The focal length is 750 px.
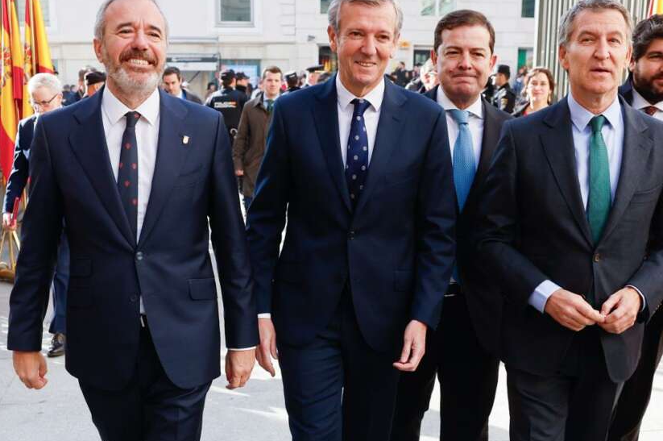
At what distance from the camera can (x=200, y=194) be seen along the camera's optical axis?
237 cm

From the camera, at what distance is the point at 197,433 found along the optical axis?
8.12 ft

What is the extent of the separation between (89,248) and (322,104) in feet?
2.92

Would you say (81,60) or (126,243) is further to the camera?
(81,60)

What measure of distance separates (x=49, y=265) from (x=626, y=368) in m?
1.86

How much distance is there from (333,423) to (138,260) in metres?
0.86

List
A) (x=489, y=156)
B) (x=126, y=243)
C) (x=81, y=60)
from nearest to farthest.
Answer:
(x=126, y=243) < (x=489, y=156) < (x=81, y=60)

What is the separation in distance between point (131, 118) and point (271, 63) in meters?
21.0

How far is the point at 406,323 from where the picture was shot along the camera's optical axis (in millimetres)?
2601

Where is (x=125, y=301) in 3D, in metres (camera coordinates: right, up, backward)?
(-0.63, -0.24, -2.31)

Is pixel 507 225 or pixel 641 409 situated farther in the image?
pixel 641 409

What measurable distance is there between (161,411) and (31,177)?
32.6 inches

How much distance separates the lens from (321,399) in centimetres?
253

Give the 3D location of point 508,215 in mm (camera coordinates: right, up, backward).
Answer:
(581, 16, -2447)

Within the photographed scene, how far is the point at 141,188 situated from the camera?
91.0 inches

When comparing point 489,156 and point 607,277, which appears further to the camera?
point 489,156

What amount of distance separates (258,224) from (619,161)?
123 cm

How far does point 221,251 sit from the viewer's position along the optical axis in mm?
2439

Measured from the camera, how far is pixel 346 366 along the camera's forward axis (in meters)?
2.62

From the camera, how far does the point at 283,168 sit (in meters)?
2.58

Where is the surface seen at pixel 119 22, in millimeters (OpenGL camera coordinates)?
(-635, 595, -2272)

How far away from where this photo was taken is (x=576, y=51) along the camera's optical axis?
2.39 meters

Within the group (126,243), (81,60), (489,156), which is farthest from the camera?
(81,60)
